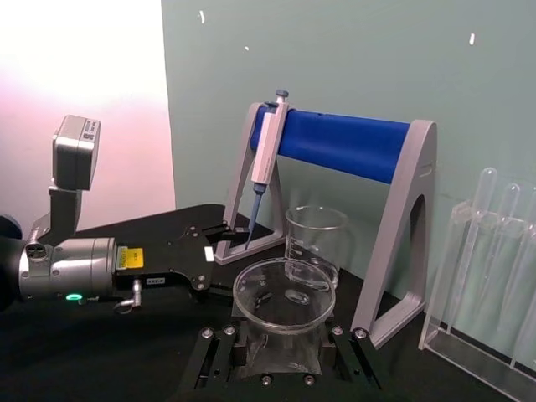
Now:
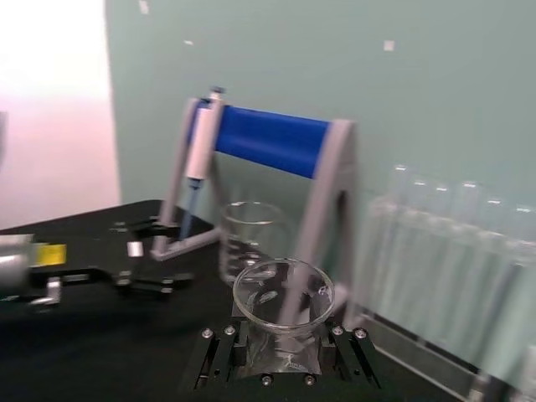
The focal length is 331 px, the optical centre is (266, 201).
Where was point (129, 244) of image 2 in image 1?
[205, 248]
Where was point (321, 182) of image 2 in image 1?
[399, 186]
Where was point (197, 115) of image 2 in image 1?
[261, 120]
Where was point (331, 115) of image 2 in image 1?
[402, 116]
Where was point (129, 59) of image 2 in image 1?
[187, 67]
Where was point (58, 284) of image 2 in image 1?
[139, 287]
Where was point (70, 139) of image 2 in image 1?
[132, 146]
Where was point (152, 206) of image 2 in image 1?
[209, 210]
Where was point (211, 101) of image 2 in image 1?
[276, 105]
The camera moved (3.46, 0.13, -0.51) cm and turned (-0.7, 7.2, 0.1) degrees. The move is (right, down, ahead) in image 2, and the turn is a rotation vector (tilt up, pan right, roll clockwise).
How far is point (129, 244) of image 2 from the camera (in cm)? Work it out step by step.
Same point in image 1: (205, 248)
Lens distortion: small
Corrected for the turn = (205, 248) rotated by (0.7, -7.2, -0.1) degrees = (161, 245)
Parallax in x = 161 - 129 = 32 px
Pixels from centre = 161 - 266 = -105 px
Depth = (focal length * move right - pixels from centre * move ahead) / parallax = (331 * 3.46 - (-105) * (-0.51)) / 32 = (1145.26 - 53.55) / 32 = 1091.71 / 32 = 34.1 cm
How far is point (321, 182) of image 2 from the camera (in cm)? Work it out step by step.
Same point in image 1: (399, 186)
Lens distortion: small
Corrected for the turn = (399, 186) rotated by (0.7, -7.2, -0.1) degrees = (353, 182)
Parallax in x = 353 - 321 = 32 px
Pixels from centre = 353 - 266 = 87 px
Depth = (focal length * move right - pixels from centre * move ahead) / parallax = (331 * 3.46 - 87 * (-0.51)) / 32 = (1145.26 - (-44.37)) / 32 = 1189.63 / 32 = 37.2 cm
